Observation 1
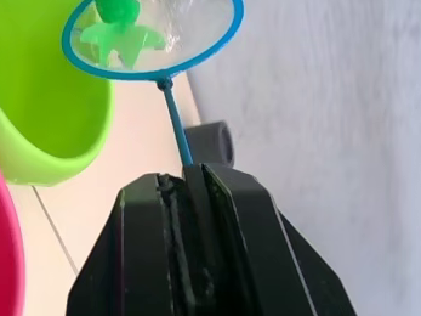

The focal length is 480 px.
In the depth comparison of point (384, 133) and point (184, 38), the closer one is point (184, 38).
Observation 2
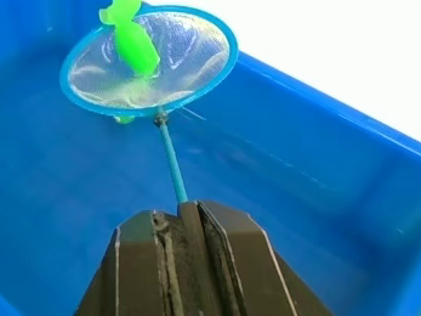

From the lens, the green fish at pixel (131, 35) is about 0.200 m away.
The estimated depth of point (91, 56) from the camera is 0.203 m.
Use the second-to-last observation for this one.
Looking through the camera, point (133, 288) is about 0.060 m away.
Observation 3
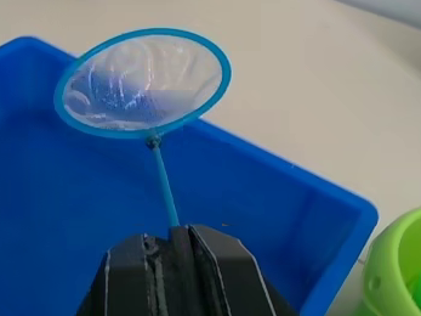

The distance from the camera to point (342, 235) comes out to 0.272 m.
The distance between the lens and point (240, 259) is 0.074 m.
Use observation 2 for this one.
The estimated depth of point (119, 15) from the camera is 0.203 m.
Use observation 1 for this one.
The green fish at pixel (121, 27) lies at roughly 0.205 m from the camera.
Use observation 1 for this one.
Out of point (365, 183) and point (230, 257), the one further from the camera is point (365, 183).
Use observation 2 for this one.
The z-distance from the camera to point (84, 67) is 0.200 m.
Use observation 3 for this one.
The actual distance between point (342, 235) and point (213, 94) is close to 0.122 m.
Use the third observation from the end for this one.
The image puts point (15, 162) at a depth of 0.182 m.
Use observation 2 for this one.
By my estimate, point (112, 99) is 0.193 m from the camera.
